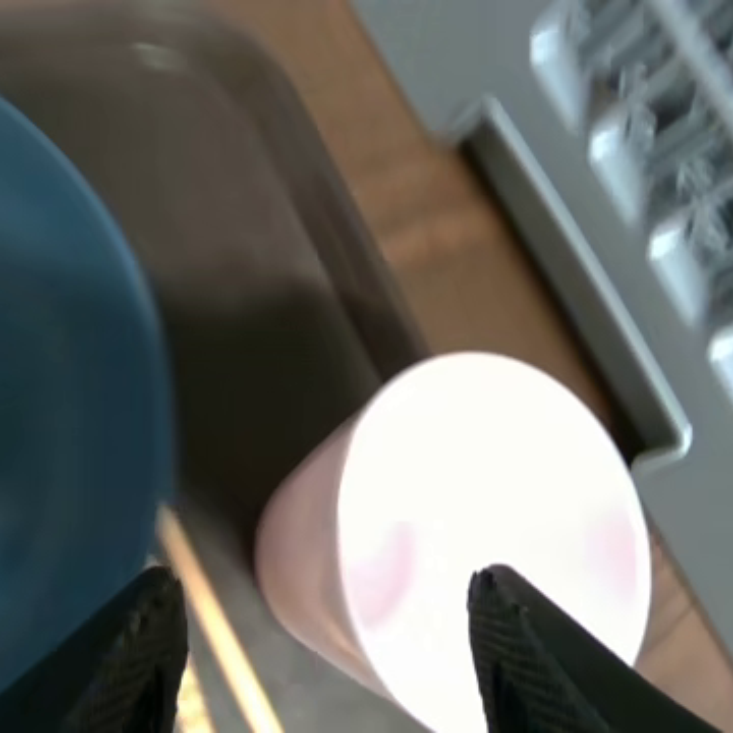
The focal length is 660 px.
As the image shows it, is the brown tray at pixel x=161, y=100 left or right of the cup at pixel x=514, y=461? Answer in JSON.
Answer: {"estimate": "left"}
The cup at pixel x=514, y=461 stays where it is. Does the brown tray at pixel x=161, y=100 need to move up or down in the image to get there? Answer in JSON.
Answer: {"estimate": "down"}
would the brown tray at pixel x=161, y=100 travel farther from the camera or closer to it on its way to the cup at pixel x=514, y=461? Answer in JSON.
Answer: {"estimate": "closer"}
